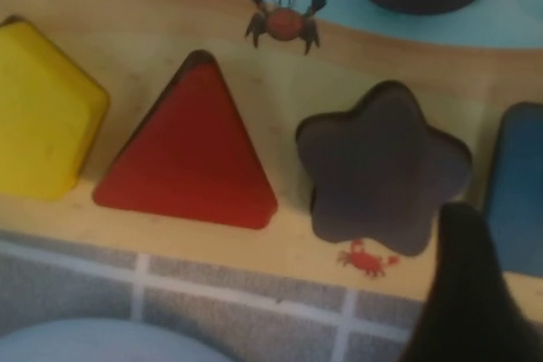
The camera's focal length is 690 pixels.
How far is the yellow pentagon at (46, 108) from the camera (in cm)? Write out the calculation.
Actual span ~ 3.4 cm
Edge pixels: (46, 38), (46, 199)
Apparent span = 199 - 38 = 161 px
Distance = focal length * actual span / apparent span = 690 * 3.4 / 161 = 14.6 cm
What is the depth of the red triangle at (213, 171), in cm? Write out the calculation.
Actual span ~ 3.4 cm
Edge pixels: (142, 121), (273, 213)
Apparent span = sqrt((273 - 142)**2 + (213 - 121)**2) = 160 px
Distance = focal length * actual span / apparent span = 690 * 3.4 / 160 = 14.7 cm
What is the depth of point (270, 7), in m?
0.141
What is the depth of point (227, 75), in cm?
14.6
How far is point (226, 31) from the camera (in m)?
0.143
